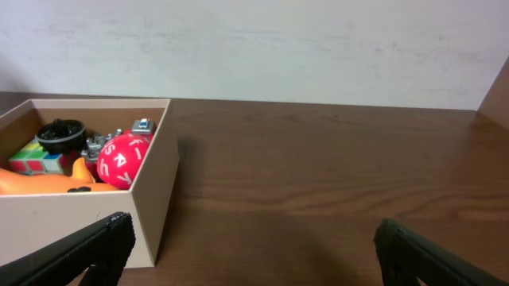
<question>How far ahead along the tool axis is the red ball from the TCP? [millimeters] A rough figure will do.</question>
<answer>172</answer>
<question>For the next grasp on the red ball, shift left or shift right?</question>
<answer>left</answer>
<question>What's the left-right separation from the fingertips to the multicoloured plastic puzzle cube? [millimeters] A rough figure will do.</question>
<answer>left: 262</answer>
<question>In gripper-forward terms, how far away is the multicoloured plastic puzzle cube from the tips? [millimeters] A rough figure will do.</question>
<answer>193</answer>
